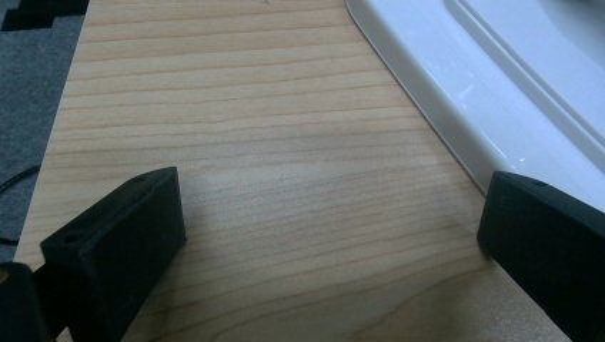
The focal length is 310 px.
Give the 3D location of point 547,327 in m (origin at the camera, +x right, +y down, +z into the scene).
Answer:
(0.071, 0.045, 0.089)

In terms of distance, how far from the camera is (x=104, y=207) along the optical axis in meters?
0.07

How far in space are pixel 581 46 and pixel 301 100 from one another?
0.12 m

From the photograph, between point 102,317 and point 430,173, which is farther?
point 430,173

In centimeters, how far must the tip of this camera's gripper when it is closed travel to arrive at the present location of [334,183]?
0.7

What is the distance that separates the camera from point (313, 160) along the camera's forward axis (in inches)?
4.36

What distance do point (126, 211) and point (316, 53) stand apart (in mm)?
99

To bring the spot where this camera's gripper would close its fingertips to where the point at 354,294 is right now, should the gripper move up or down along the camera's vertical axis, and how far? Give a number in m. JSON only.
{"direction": "down", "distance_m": 0.029}

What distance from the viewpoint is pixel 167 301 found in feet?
0.30

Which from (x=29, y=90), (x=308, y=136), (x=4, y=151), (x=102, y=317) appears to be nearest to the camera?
(x=102, y=317)

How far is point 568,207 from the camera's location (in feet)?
0.21

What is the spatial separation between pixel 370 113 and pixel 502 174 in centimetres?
5.3

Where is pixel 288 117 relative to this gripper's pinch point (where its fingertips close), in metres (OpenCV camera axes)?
(-0.015, -0.028, 0.004)

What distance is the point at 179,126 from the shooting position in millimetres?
116

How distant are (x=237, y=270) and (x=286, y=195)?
0.03 meters

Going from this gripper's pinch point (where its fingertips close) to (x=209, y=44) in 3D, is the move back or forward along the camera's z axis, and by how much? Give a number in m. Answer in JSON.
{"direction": "forward", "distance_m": 0.020}

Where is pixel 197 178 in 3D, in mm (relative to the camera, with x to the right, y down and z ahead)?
(-36, 3, 107)

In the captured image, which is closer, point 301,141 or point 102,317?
point 102,317

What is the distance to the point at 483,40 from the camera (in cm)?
12.6

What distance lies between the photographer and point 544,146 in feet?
0.34

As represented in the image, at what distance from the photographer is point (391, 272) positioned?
0.10m

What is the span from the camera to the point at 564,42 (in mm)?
132

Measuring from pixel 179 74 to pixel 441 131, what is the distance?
4.17 inches

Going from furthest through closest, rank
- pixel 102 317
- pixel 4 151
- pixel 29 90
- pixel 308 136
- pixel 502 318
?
pixel 29 90 > pixel 4 151 > pixel 308 136 > pixel 502 318 > pixel 102 317

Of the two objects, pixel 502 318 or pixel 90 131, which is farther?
pixel 90 131

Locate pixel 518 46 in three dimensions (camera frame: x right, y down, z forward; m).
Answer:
(0.090, -0.052, 0.128)
